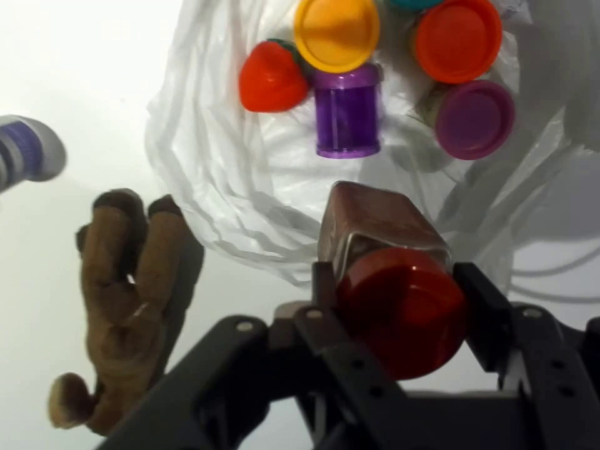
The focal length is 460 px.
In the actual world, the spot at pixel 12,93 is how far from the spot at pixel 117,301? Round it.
17 centimetres.
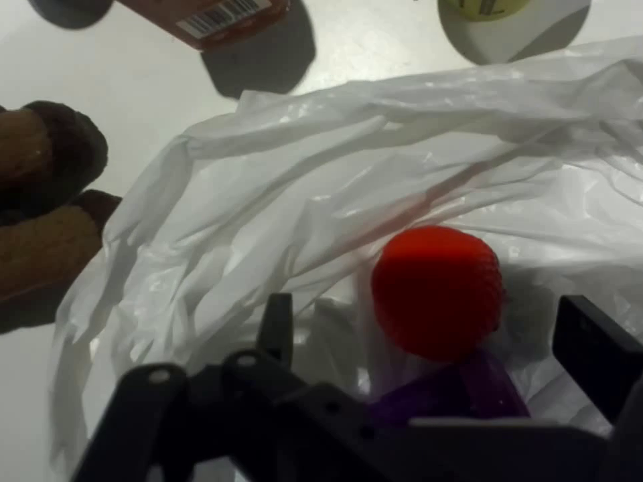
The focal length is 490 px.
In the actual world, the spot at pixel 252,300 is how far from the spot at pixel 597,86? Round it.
13 centimetres.
